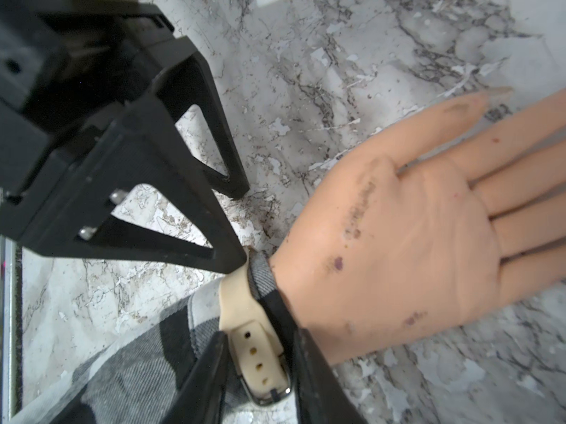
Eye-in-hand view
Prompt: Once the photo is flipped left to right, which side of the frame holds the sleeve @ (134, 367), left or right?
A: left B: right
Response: B

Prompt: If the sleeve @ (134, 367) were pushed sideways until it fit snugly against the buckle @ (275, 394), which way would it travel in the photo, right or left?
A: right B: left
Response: A

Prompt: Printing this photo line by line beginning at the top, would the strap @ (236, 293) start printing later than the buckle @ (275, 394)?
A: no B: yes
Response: A

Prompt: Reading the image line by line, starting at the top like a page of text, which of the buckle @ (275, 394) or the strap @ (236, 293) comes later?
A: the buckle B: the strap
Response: A

